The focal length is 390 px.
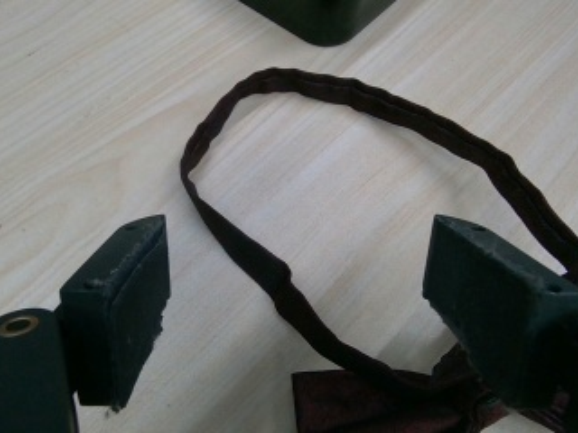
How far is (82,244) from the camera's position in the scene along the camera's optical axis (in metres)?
0.157

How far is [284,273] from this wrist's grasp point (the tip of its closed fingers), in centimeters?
4.3

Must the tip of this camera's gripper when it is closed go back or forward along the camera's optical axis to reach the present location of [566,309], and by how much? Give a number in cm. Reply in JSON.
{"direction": "back", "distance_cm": 4.3}

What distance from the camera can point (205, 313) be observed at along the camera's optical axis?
14.8 cm

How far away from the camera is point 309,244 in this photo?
162 millimetres

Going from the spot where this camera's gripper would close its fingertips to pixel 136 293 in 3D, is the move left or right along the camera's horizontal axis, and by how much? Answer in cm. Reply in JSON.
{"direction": "left", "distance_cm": 3.2}

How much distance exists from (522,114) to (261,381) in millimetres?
172

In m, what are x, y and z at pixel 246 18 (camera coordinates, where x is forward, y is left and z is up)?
(0.216, 0.024, 0.110)

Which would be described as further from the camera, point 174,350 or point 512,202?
point 512,202

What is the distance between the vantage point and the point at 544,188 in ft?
0.581

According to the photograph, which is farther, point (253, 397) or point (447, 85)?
point (447, 85)

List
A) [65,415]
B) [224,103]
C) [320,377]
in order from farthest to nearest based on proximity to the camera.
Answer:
1. [224,103]
2. [320,377]
3. [65,415]

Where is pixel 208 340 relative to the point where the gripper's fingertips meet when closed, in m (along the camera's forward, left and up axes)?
(0.030, 0.032, -0.039)

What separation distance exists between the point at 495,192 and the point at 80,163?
186 mm

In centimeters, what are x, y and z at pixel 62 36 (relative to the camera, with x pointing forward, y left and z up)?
(20.7, 12.5, 9.9)

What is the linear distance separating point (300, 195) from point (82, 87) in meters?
0.126

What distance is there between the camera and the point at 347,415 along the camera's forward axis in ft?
0.425

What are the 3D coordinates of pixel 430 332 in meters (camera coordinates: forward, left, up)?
(0.150, -0.053, -0.044)

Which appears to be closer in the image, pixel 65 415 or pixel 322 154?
pixel 65 415

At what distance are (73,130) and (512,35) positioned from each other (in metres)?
0.232

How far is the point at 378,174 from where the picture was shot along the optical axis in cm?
17.7

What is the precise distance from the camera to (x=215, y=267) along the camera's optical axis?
15.6cm

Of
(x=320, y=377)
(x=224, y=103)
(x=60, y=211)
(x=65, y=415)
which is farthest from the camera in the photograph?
(x=224, y=103)

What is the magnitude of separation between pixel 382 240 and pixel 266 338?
0.201ft

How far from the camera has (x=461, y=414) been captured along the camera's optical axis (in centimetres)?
11.5

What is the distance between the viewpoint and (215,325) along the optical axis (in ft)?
0.480
